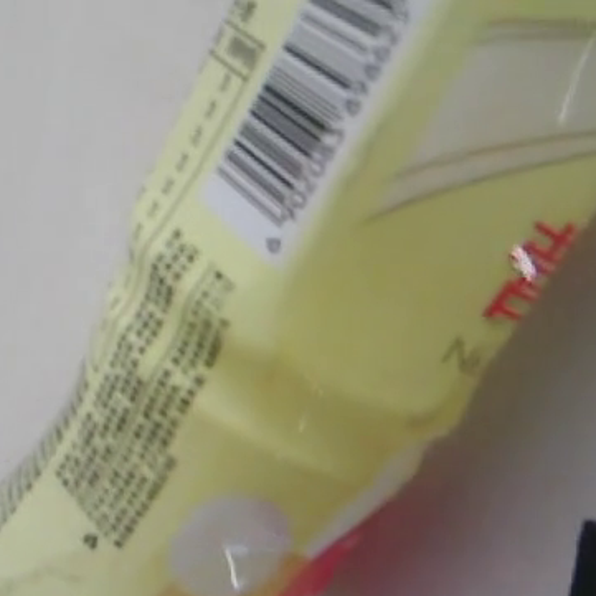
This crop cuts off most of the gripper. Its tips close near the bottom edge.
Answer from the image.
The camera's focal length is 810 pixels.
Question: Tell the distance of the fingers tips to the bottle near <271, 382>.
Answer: 3.1 centimetres.

